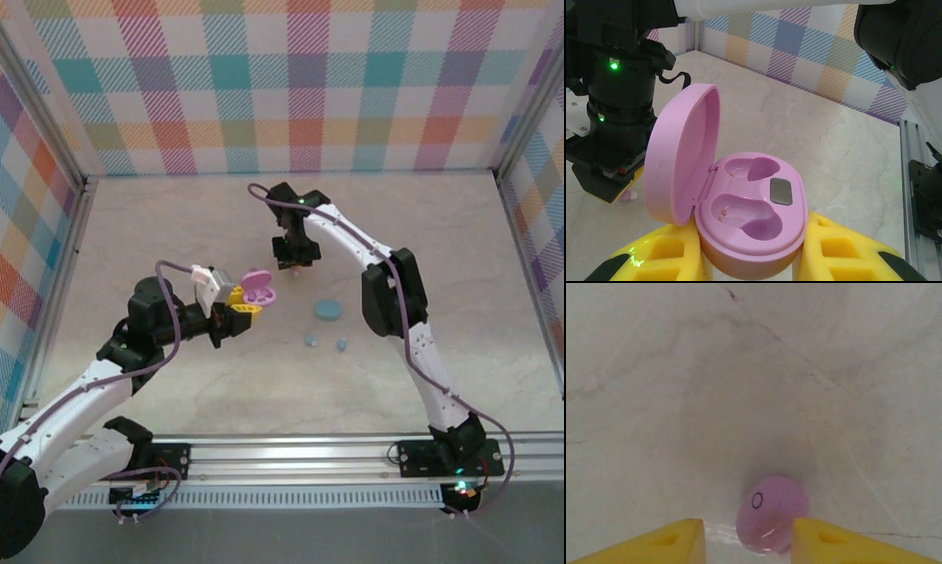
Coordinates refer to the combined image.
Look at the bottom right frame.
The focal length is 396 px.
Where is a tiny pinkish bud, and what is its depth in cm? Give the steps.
Pixel: (771, 513)
Endpoints: (753, 551), (791, 477)
Apparent span = √((791 - 753)² + (551 - 477)²) = 83 px
Physical span ≈ 2.1 cm
Distance from the camera = focal length · physical span / apparent span = 396 · 2.1 / 83 = 10.0 cm
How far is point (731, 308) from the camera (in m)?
0.096
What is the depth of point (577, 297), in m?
0.099
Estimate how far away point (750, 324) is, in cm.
9.6
